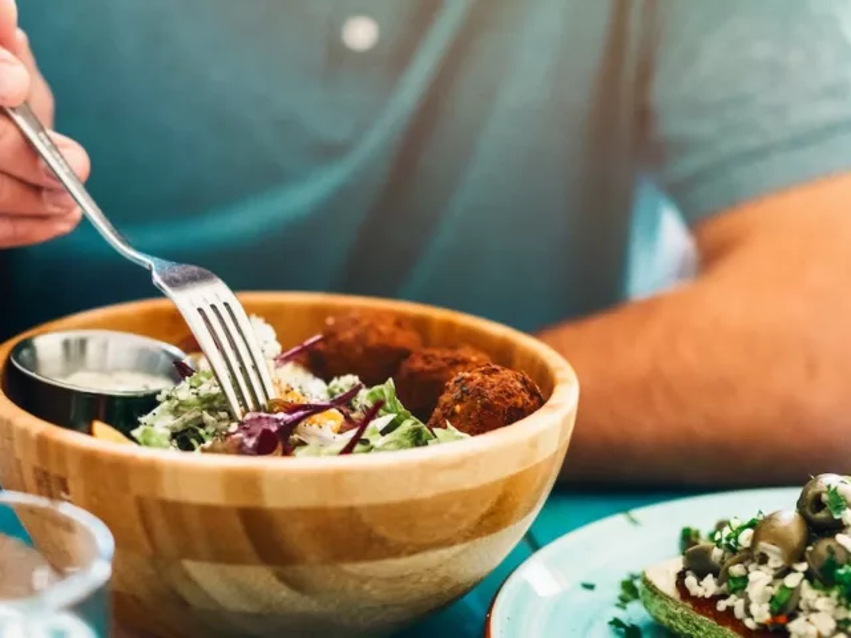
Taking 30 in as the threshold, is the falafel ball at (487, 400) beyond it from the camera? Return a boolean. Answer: false
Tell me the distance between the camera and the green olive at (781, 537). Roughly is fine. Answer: I'd say 21 in.
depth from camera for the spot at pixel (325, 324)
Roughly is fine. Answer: I'd say 26 in.
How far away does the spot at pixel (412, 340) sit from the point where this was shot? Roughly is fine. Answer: Roughly 25 in from the viewpoint.
